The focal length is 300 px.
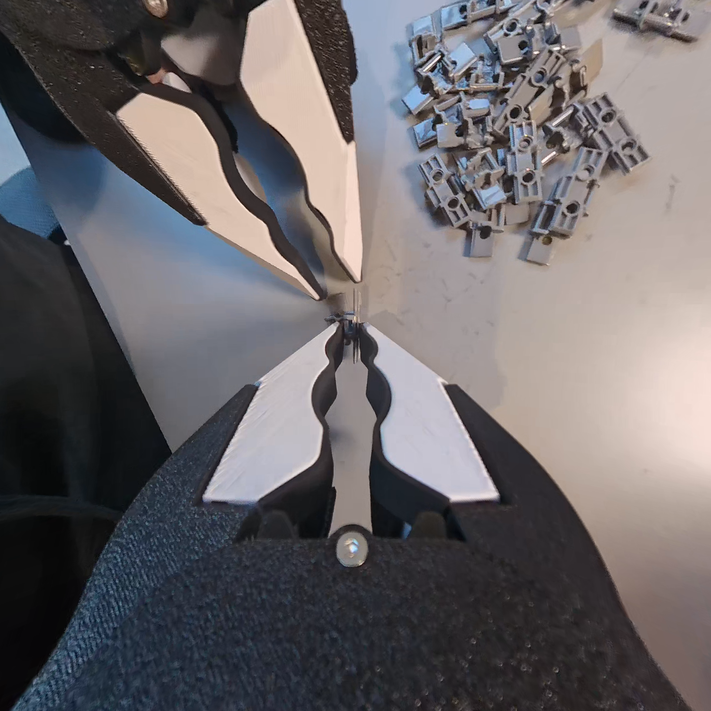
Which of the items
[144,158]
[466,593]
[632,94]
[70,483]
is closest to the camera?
[466,593]

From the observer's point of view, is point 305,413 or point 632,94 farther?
point 632,94

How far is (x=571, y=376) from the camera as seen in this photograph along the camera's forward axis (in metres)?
0.15

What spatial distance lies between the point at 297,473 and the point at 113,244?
23.2 cm

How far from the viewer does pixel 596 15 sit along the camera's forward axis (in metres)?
0.14

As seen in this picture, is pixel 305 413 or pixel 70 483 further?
pixel 70 483

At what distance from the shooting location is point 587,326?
0.477 ft

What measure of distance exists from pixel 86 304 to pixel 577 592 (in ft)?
0.94

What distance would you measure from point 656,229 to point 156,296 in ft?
0.92

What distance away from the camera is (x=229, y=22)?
3.87 inches

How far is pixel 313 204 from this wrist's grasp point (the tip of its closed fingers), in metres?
0.06

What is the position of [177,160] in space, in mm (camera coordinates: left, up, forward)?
(65, 71, 109)

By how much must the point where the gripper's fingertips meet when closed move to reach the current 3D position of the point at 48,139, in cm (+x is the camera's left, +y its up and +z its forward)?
(22.1, 14.2, 6.3)

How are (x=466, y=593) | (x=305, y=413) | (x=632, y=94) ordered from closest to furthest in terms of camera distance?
(x=466, y=593) < (x=305, y=413) < (x=632, y=94)

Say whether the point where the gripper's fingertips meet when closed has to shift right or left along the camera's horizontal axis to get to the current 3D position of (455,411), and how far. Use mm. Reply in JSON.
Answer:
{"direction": "right", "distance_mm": 29}

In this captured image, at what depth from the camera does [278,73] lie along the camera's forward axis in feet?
0.31

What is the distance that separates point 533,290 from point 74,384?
0.26m

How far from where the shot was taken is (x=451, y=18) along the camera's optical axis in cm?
15.1

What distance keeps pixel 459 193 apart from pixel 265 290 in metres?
0.12

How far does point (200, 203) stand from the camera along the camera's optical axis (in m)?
0.12

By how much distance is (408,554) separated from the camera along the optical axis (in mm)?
51

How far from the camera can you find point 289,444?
0.246 feet

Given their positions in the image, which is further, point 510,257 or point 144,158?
point 510,257

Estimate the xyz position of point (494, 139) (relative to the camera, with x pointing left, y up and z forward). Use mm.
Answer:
(-69, 106, 147)

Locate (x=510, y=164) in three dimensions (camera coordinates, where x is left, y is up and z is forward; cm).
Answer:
(-7.3, 9.0, 14.1)

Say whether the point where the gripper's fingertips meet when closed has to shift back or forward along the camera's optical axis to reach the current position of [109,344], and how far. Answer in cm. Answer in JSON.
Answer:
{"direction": "forward", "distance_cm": 5.2}

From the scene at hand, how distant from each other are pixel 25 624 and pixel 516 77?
344 millimetres
